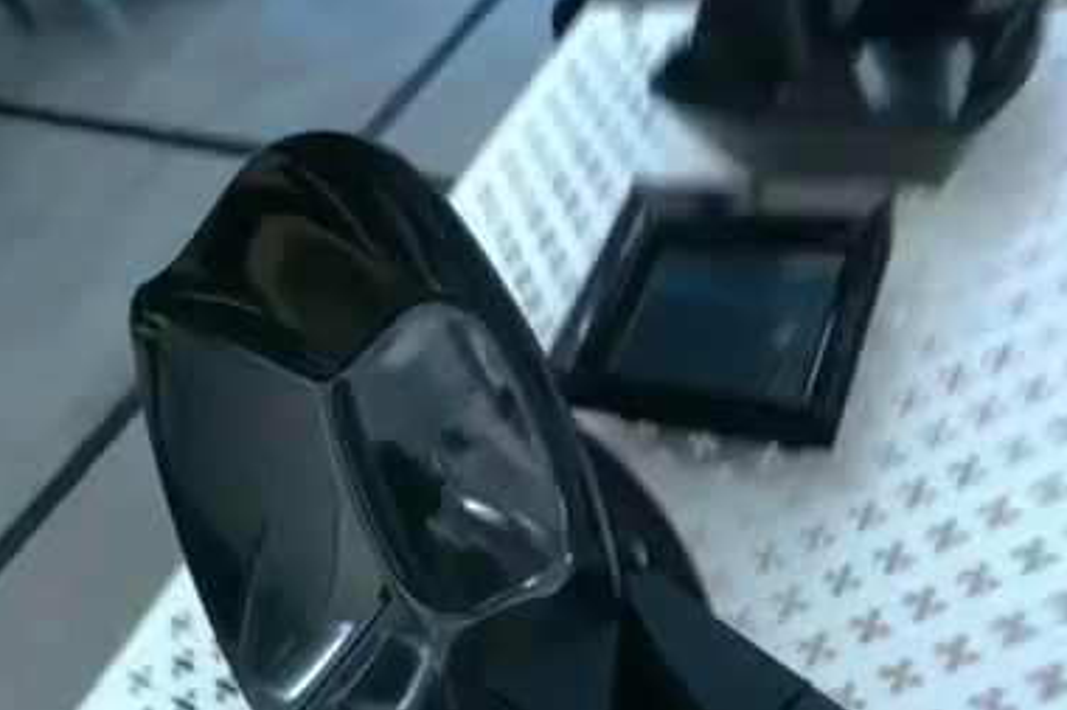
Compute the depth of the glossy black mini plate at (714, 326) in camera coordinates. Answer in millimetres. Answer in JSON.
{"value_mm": 204}
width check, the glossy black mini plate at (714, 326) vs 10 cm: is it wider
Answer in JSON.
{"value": false}
